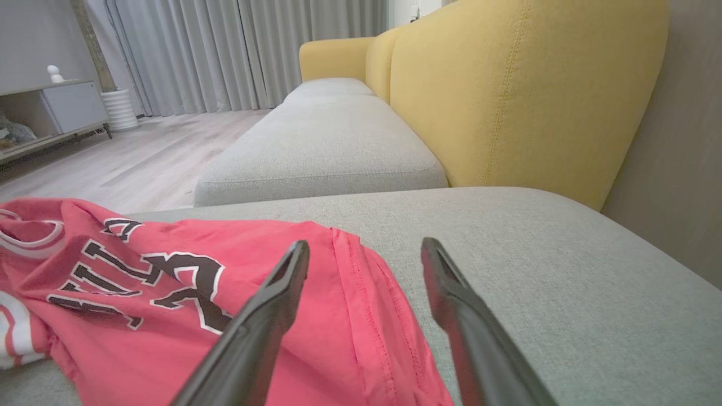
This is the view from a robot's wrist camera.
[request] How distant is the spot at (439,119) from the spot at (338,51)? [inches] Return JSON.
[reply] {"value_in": 85.0}
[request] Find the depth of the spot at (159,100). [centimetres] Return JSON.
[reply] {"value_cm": 313.7}
